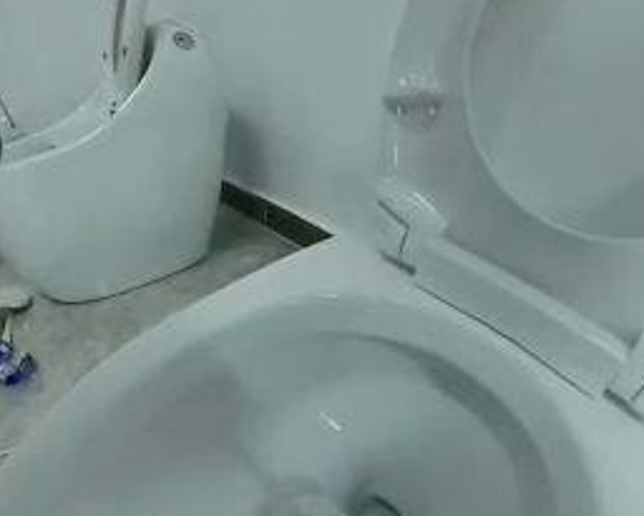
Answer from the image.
### Which object has the greater depth, the spot at pixel 368,275 or the spot at pixel 262,164? Answer in a sentence.
Of the spot at pixel 368,275 and the spot at pixel 262,164, the more remote from the camera is the spot at pixel 262,164.

### So how far away from us is the spot at pixel 129,260 in this picture? Answer in a sentence.
In camera coordinates, the spot at pixel 129,260 has a depth of 36.6 inches.

### Relative to the camera, is the spot at pixel 612,461 nearer than the bowl located at 519,429?
yes

### Give the 3D distance separating the bowl located at 519,429 and the spot at pixel 368,275. Answer in a sentence.
The Euclidean distance from the bowl located at 519,429 to the spot at pixel 368,275 measures 7.1 inches.

### how far the spot at pixel 129,260 from the spot at pixel 262,164
Answer in a sentence.
The 3D distance between the spot at pixel 129,260 and the spot at pixel 262,164 comes to 19.1 inches.

### Work out which of the spot at pixel 38,252 and the spot at pixel 212,446 is closer to the camera. Answer in a sentence.
The nearer to the camera, of the spot at pixel 38,252 and the spot at pixel 212,446, is the spot at pixel 212,446.

